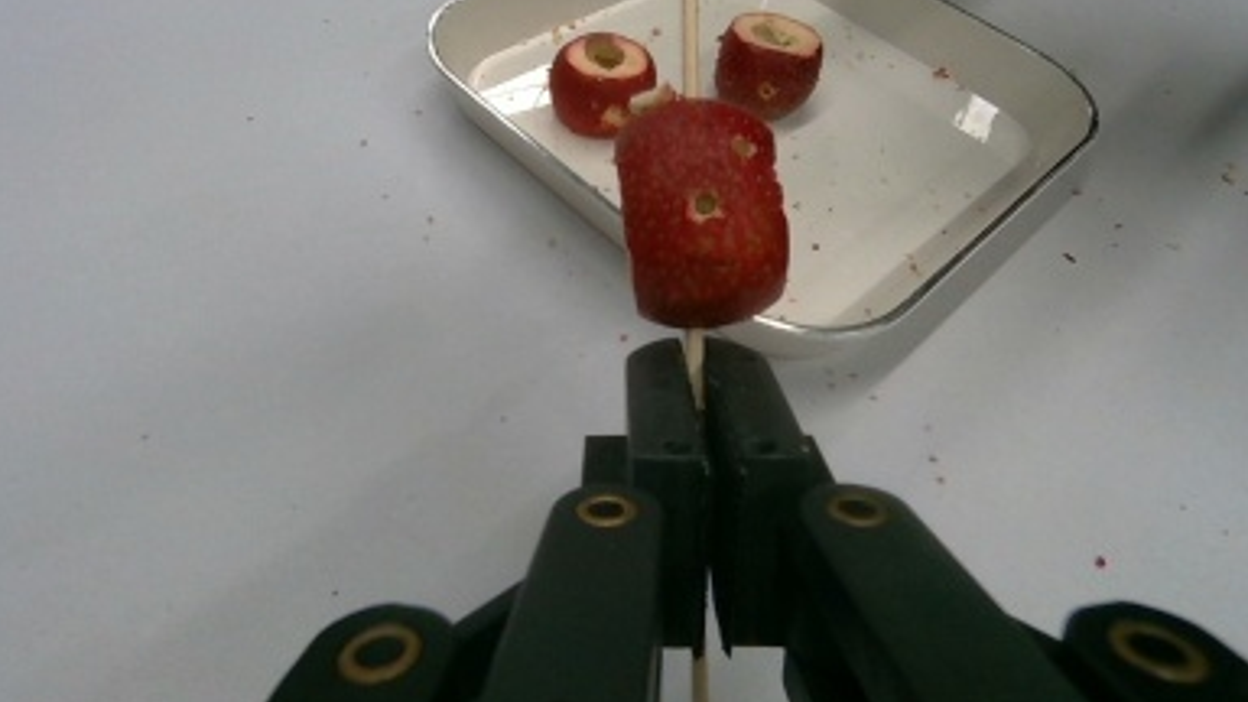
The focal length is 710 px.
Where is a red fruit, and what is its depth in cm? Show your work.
Location: (706, 225)
Edges: (686, 103), (720, 324)
Size in pixels = sqrt((720 - 686)**2 + (324 - 103)**2) = 224 px
True size ~ 2.4 cm
Distance from the camera = focal length * true size / size in pixels = 710 * 2.4 / 224 = 7.6 cm
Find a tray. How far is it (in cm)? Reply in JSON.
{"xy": [934, 138], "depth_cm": 20.9}
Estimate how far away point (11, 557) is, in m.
0.12
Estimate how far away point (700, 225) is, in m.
0.07
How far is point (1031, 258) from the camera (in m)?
0.19
